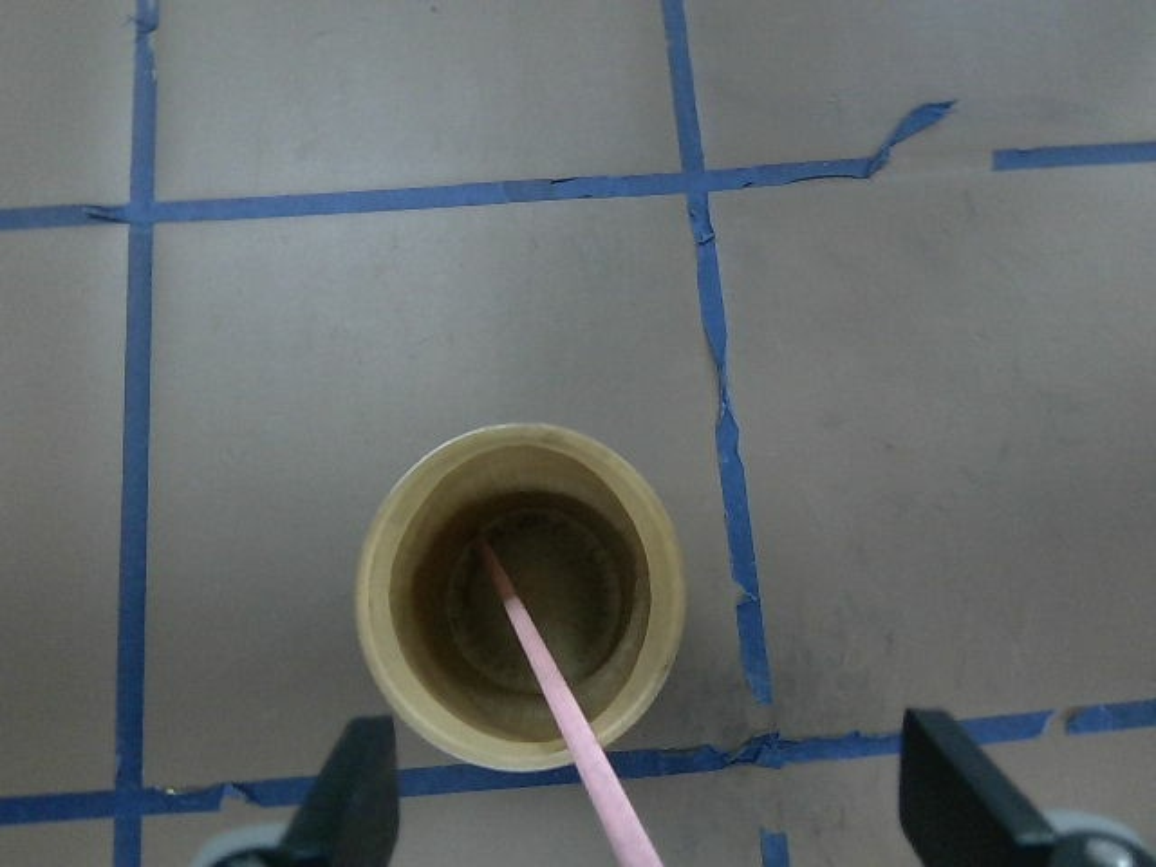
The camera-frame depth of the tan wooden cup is 8.4 inches.
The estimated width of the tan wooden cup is 3.2 inches.
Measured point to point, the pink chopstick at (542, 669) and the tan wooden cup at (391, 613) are 1.7 inches apart.
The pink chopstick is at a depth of 8.8 inches.
